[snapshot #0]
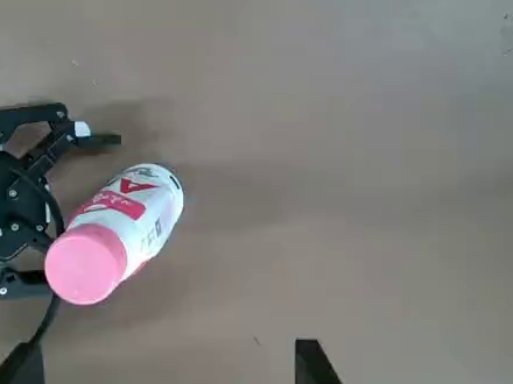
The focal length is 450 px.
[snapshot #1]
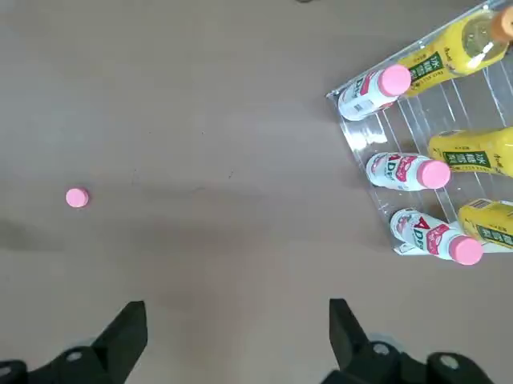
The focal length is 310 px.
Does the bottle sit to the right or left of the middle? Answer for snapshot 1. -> right
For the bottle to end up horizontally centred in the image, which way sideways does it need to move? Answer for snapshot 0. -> right
